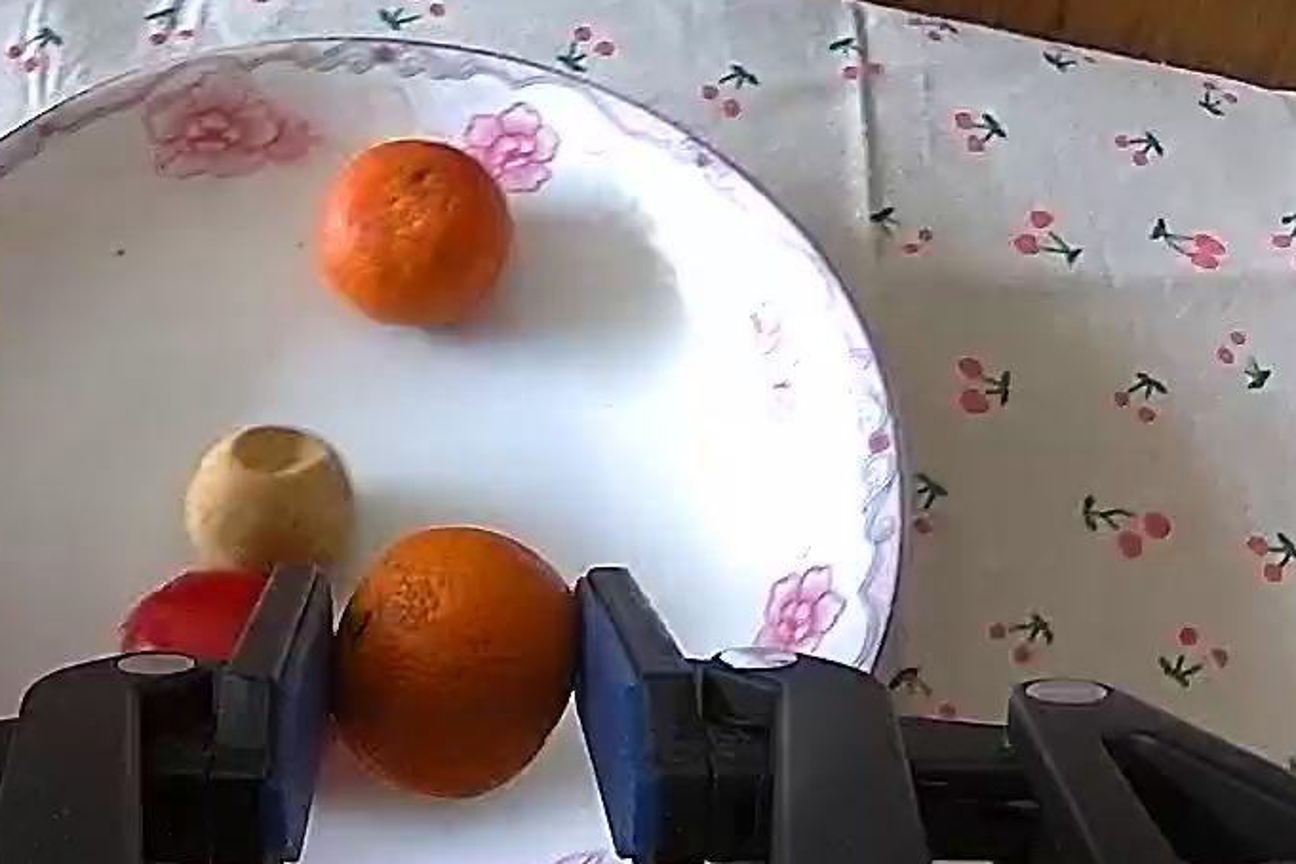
[request] Suppose a half-photo thumbnail must include the tangerine seen at [413, 235]. Which half, left or right, should it show?
[reply] Left
[request] Under the rule 'ignore the brown fruit seen at [455, 640] unless it is the nearer of it and the tangerine seen at [413, 235] to the lens', is the brown fruit seen at [455, 640] ignored?
[reply] No
